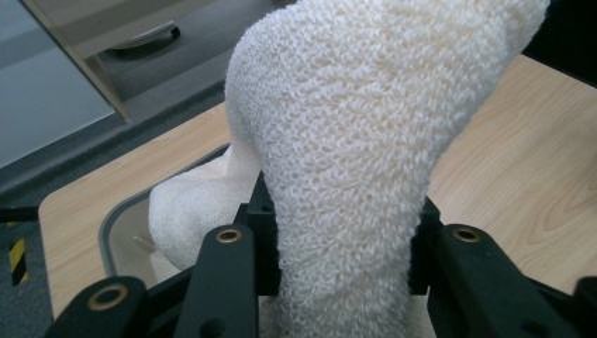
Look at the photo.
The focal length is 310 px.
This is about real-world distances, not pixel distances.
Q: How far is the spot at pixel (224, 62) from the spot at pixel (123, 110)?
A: ~54.6 centimeters.
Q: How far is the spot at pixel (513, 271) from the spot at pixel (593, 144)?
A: ~50.3 centimeters.
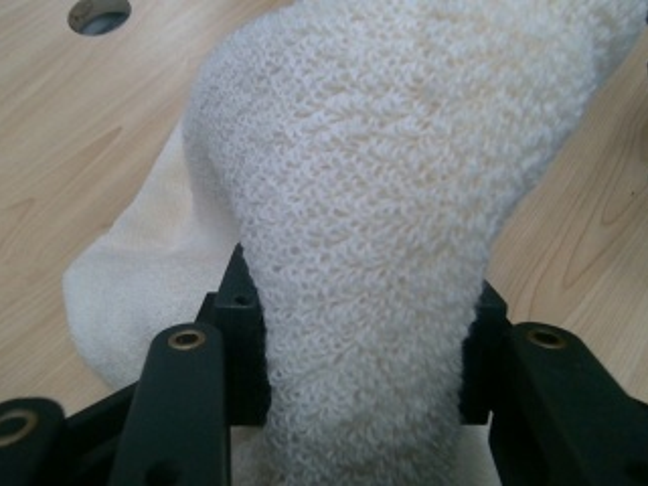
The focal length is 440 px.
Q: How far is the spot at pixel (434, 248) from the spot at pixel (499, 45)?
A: ~3.4 centimeters.
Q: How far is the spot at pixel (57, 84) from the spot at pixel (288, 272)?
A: ~31.2 centimeters.
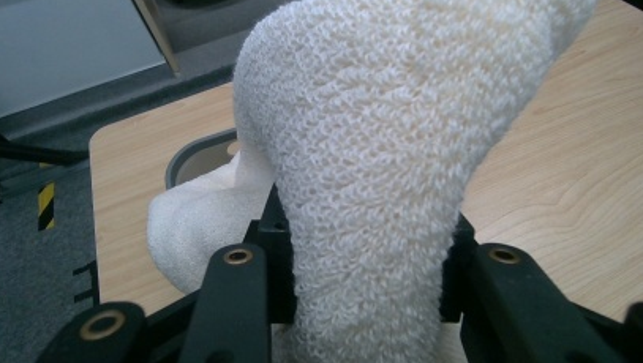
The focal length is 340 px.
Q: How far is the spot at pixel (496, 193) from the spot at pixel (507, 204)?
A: ~1.6 centimeters.
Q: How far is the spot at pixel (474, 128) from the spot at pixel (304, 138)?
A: ~3.6 centimeters.
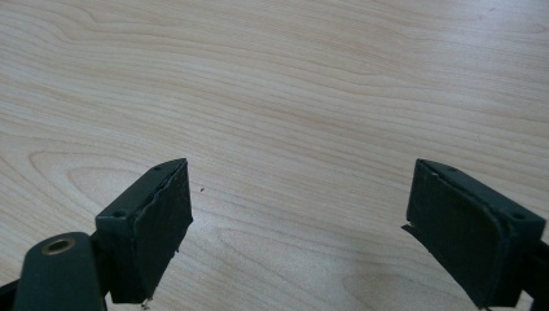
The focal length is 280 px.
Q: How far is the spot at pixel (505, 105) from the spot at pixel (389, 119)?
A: ~7.2 centimeters.
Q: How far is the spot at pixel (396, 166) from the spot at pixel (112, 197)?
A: ~14.5 centimeters.
